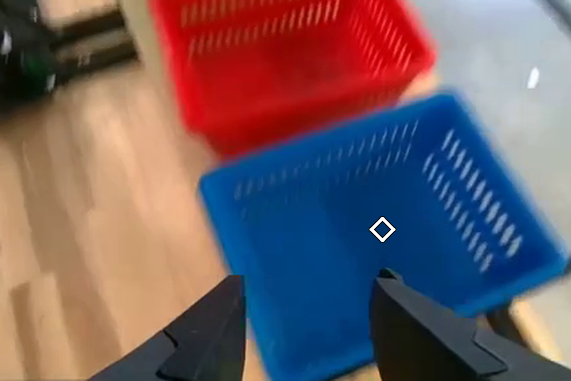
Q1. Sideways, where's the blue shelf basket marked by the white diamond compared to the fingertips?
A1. 5.9 centimetres to the right

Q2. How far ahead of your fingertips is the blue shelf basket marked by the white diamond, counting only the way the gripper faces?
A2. 16.1 centimetres

